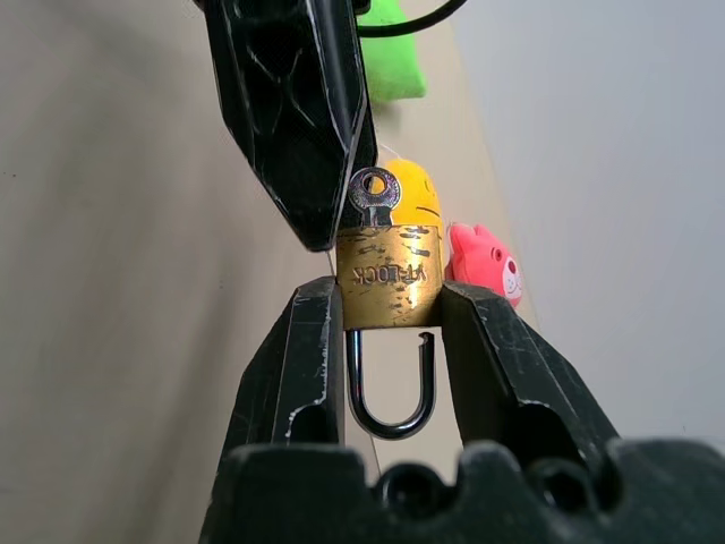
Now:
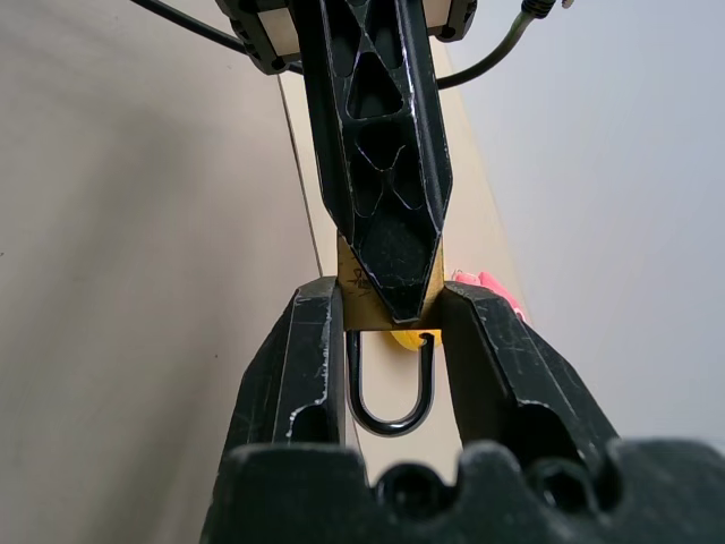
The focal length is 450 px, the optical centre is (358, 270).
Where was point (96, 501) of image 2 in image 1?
[54, 447]
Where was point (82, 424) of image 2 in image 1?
[36, 373]
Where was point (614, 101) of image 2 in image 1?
[618, 45]
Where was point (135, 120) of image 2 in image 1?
[87, 63]
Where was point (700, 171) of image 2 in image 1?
[706, 118]
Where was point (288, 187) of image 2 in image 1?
hidden
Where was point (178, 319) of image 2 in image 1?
[139, 269]
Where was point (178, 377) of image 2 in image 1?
[140, 328]
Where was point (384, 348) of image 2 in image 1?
hidden
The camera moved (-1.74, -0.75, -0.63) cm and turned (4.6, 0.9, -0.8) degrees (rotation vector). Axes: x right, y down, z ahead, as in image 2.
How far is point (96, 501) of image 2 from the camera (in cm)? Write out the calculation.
Same point in image 1: (54, 447)
Lens distortion: small
Corrected for the turn = (54, 447) rotated by (-4.6, -0.9, 0.8) degrees = (30, 488)
Disparity in x = 30 - 96 = -66 px
Pixels from centre = 30 - 358 = -328 px
Depth = (focal length * move right - pixels from centre * move ahead) / disparity = (450 * (-1.74) - (-328) * (-0.63)) / (-66) = (-783 - 206.64) / (-66) = -989.64 / (-66) = 15.0 cm
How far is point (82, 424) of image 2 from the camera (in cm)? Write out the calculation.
Same point in image 1: (36, 373)
Lens distortion: small
Corrected for the turn = (36, 373) rotated by (-4.6, -0.9, 0.8) degrees = (16, 409)
Disparity in x = 16 - 82 = -66 px
Pixels from centre = 16 - 358 = -342 px
Depth = (focal length * move right - pixels from centre * move ahead) / disparity = (450 * (-1.74) - (-342) * (-0.63)) / (-66) = (-783 - 215.46) / (-66) = -998.46 / (-66) = 15.1 cm
